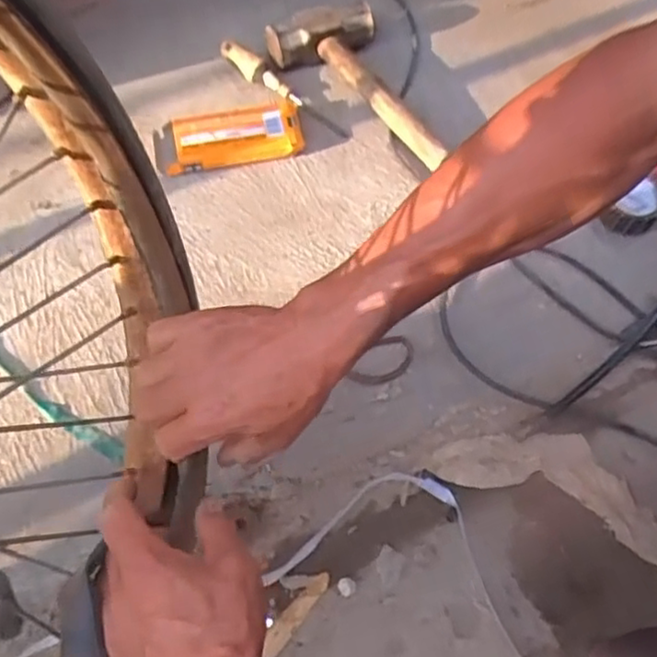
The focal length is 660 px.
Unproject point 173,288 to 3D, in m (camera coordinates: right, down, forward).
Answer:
(-0.103, -0.027, 0.438)

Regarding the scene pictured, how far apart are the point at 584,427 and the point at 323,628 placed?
1.046 ft

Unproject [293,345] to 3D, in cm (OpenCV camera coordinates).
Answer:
(-2.1, 1.0, 40.9)

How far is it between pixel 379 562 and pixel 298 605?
0.080 m

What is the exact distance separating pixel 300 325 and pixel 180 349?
8.0 centimetres

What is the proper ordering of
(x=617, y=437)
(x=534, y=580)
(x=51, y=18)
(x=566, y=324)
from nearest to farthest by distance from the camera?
(x=51, y=18), (x=534, y=580), (x=617, y=437), (x=566, y=324)

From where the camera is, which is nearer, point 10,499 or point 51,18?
point 51,18

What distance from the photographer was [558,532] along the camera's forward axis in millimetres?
614

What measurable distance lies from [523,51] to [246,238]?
1.665 ft

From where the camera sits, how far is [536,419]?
661 mm

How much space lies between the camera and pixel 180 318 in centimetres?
43.1

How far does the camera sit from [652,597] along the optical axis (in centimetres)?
57.7

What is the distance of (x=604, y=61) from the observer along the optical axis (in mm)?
364

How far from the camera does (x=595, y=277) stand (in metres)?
0.757

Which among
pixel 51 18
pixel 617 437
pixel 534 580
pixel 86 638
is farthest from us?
pixel 617 437

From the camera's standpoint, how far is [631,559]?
0.598 meters

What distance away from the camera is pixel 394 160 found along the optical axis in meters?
0.809

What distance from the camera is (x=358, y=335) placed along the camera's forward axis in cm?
39.8

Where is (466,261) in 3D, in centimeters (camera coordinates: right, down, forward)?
(8.2, -4.0, 39.5)

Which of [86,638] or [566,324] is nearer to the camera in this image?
[86,638]

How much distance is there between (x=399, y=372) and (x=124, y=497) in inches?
13.49

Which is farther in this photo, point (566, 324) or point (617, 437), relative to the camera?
point (566, 324)

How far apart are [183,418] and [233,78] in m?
0.581
